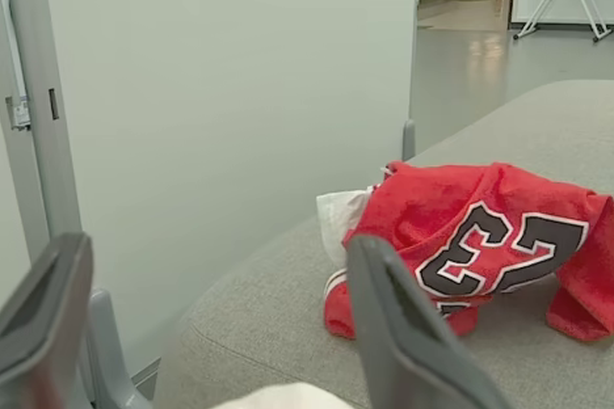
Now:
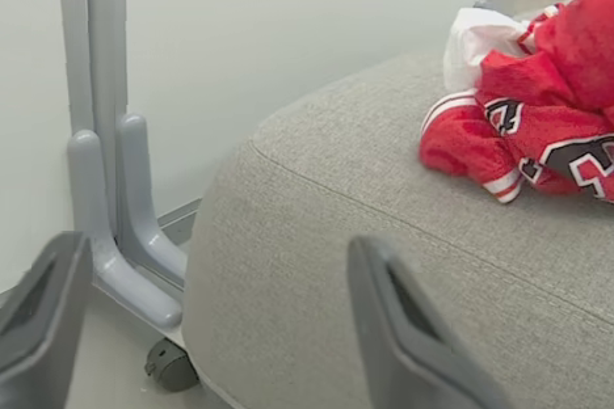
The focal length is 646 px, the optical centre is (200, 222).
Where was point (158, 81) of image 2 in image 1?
[116, 256]
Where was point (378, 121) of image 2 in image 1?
[292, 291]
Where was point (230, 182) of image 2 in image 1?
[176, 359]
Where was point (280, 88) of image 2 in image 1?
[232, 237]
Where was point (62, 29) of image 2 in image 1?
[24, 232]
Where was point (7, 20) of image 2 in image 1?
out of view
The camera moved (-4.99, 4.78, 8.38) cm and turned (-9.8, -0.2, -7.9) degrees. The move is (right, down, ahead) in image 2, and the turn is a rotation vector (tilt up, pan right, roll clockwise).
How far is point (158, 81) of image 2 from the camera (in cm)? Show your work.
Match in image 1: (116, 256)
Lens distortion: small
Without the rotation = (116, 256) rotated by (9.8, 0.2, 7.9) degrees = (121, 134)
Shift in y = 134 − 81 = 53 px
Pixels from centre = 134 − 222 = -88 px
Depth = (focal length × move down − pixels from centre × move ahead) / shift = (646 × 4.78 − (-88) × 8.38) / 53 = (3087.88 − (-737.44)) / 53 = 3825.32 / 53 = 72.2 cm
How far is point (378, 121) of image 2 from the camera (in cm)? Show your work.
Match in image 1: (292, 291)
Lens distortion: small
Without the rotation = (292, 291) rotated by (9.8, 0.2, 7.9) degrees = (291, 193)
Shift in x = 291 − 378 = -87 px
Pixels from centre = 291 − 200 = 91 px
Depth = (focal length × move right − pixels from centre × move ahead) / shift = (646 × (-4.99) − 91 × 8.38) / (-87) = (-3223.54 − 762.58) / (-87) = -3986.12 / (-87) = 45.8 cm
